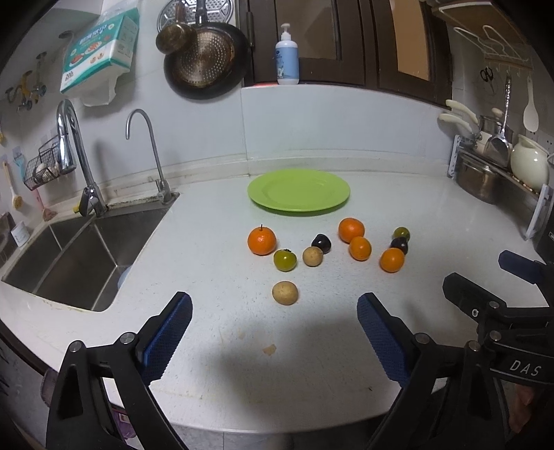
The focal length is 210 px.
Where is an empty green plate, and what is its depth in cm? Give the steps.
Pixel: (298, 190)
Edges: (247, 190), (350, 190)
Size in pixels = 350 - 247 = 103 px
Physical size ≈ 21.6 cm
Distance = focal length * physical size / size in pixels = 210 * 21.6 / 103 = 44.0 cm
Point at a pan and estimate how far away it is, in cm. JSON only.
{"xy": [204, 59], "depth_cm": 35.2}
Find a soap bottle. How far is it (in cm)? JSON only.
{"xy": [287, 57], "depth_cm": 39.9}
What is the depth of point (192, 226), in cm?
37.7
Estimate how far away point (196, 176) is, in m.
0.563
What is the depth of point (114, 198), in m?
0.561
